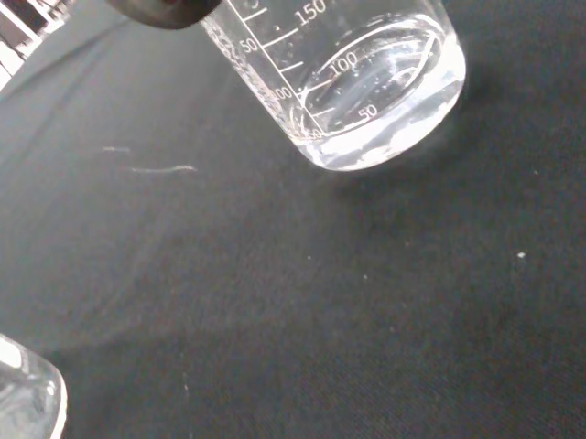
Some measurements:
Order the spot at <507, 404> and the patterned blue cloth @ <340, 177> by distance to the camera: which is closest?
patterned blue cloth not visible
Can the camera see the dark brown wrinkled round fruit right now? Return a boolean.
false
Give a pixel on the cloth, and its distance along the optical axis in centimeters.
<320, 293>, 16.1 cm
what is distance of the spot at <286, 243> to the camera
about 18.4 cm
